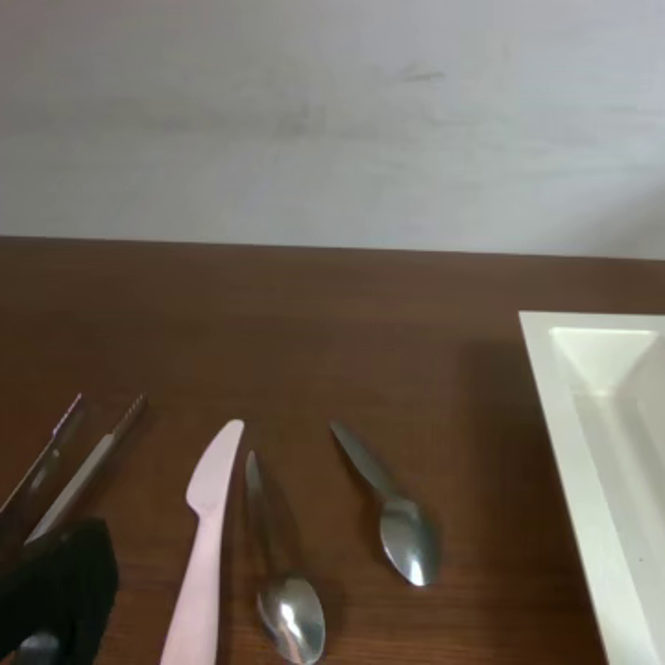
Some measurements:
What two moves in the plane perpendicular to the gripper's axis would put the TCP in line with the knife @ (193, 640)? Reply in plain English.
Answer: You'd go 8.9 cm to the left and 15.7 cm down.
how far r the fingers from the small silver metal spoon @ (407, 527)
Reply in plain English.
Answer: Distance is 20.1 cm.
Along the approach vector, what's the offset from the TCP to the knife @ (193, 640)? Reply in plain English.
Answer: About 10.0 cm along the axis.
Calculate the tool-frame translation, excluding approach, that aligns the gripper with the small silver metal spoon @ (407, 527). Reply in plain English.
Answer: Aligning the claw with the small silver metal spoon @ (407, 527) in the end effector's frame takes 0.2 cm to the right and 13.7 cm down.
